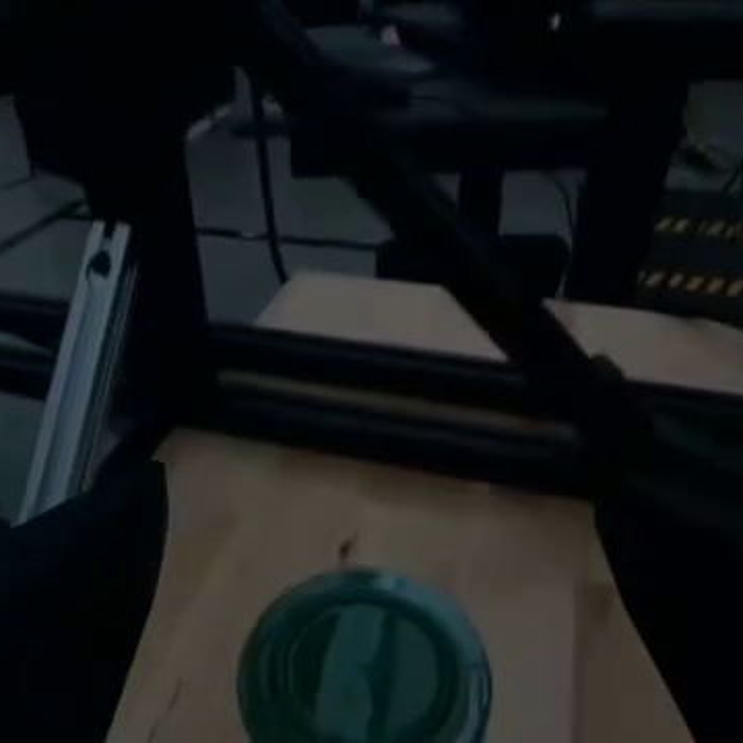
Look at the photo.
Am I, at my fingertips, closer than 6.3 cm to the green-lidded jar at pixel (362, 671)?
yes
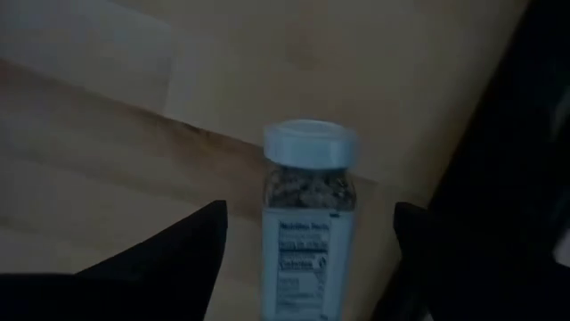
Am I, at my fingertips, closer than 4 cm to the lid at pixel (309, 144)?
yes
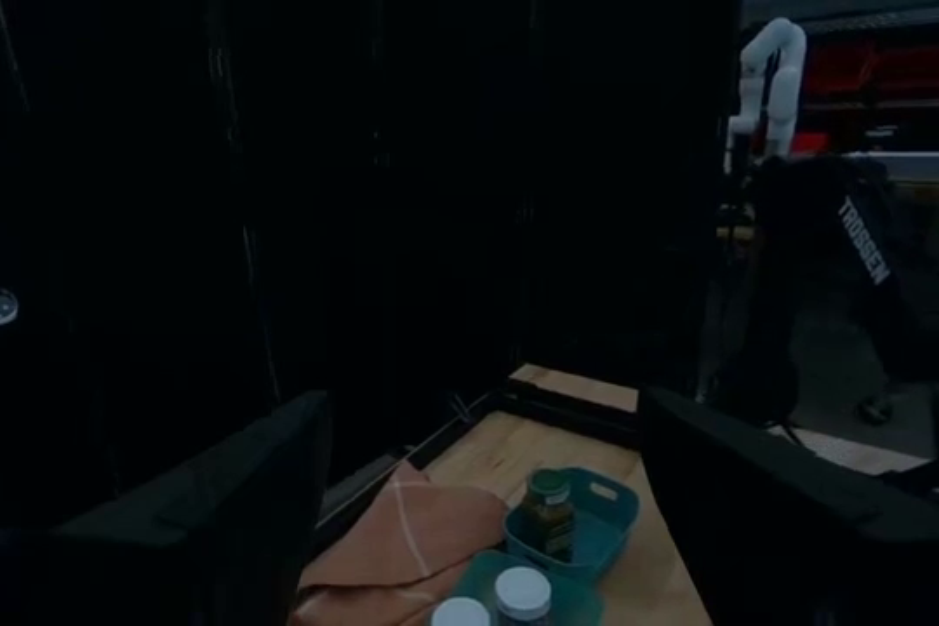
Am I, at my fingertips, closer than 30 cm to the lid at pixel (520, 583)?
no
